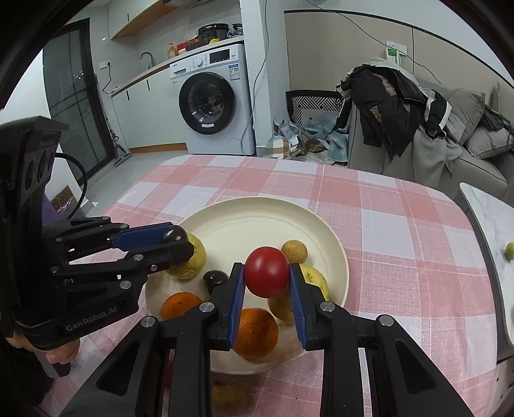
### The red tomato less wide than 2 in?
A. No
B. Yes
B

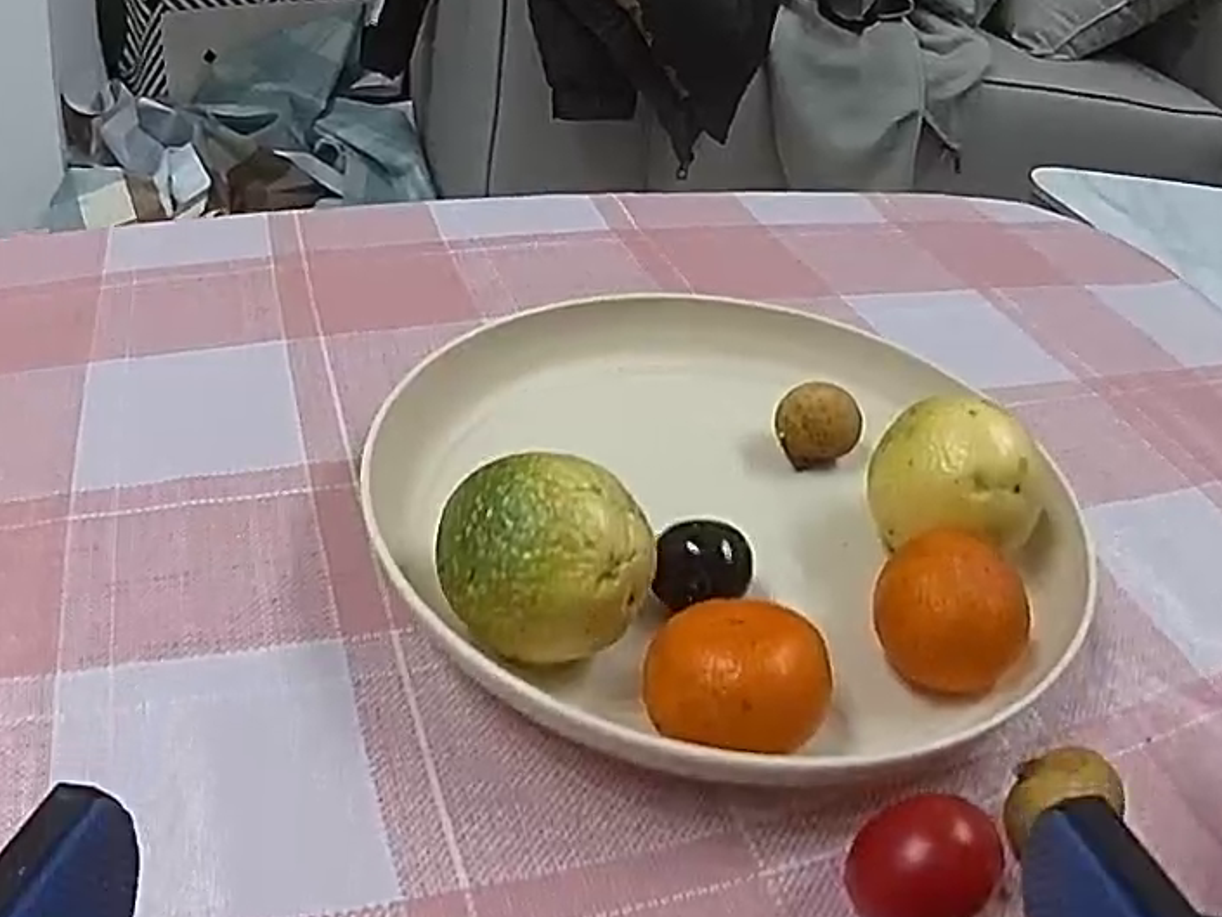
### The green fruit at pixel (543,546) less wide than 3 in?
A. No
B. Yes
B

